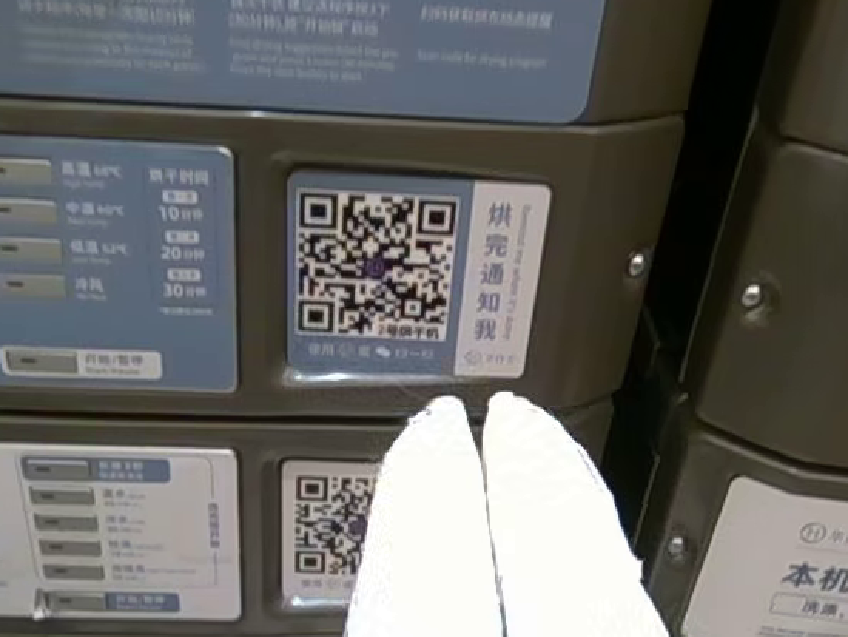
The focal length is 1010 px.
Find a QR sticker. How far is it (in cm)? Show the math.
Position in the image: (373, 238)
Endpoints: (295, 261), (453, 269)
Size in pixels = √((453 − 295)² + (269 − 261)²) = 158 px
Actual size ≈ 6.2 cm
Distance from the camera = focal length × actual size ÷ size in pixels = 1010 × 6.2 ÷ 158 = 39.6 cm
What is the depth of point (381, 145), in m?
0.362
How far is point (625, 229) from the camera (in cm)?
40.1
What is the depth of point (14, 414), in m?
0.421
